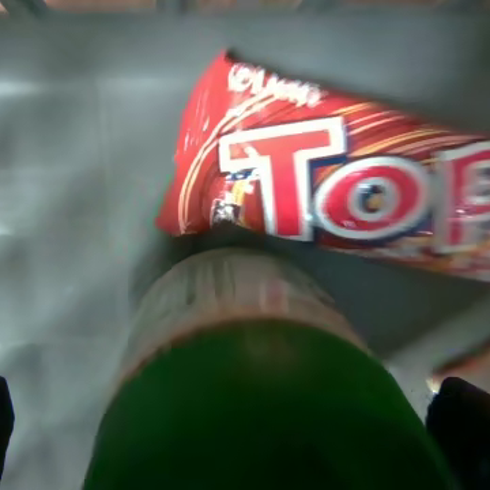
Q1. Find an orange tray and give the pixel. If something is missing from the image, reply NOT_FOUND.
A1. NOT_FOUND

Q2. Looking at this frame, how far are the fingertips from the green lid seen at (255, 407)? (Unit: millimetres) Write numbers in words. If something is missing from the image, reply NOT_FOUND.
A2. thirty-one millimetres

